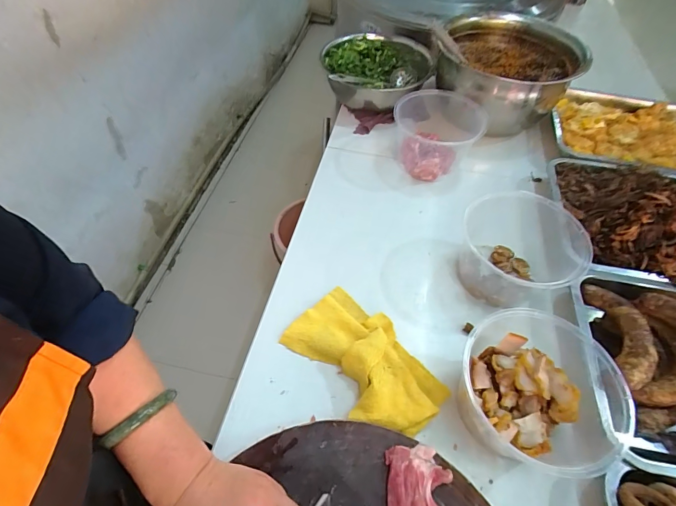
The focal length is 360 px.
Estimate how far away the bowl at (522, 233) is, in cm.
54.2
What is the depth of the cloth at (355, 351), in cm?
47.1
